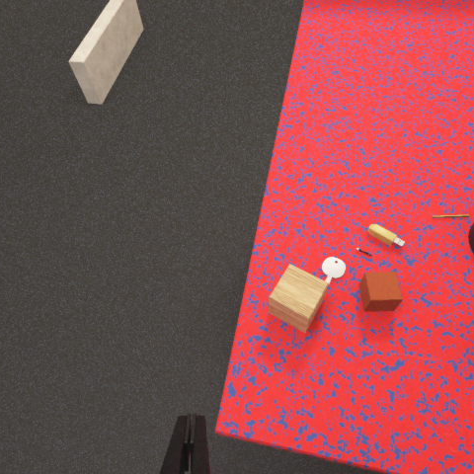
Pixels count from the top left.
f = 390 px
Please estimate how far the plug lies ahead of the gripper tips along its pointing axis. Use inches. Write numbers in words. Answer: Thirteen inches.
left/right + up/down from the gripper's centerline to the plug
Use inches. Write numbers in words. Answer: Right nine inches, up zero inches.
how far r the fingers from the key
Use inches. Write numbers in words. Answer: Fourteen inches.
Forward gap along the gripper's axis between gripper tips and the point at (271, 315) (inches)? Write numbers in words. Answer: Twelve inches.
